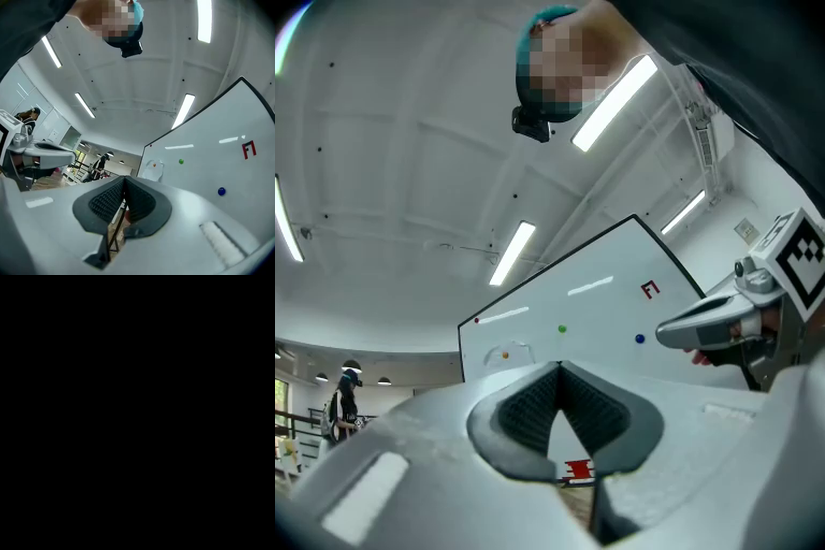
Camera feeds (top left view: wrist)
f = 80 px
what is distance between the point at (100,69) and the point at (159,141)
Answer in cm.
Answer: approx 288.4 centimetres
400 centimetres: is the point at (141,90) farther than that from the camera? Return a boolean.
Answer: False
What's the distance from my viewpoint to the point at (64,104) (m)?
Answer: About 2.993 metres from the camera.
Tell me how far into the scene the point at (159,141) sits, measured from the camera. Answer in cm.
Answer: It's 87.9 centimetres away.
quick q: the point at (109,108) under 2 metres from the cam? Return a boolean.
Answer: False
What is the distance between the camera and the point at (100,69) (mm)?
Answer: Its depth is about 1989 millimetres.
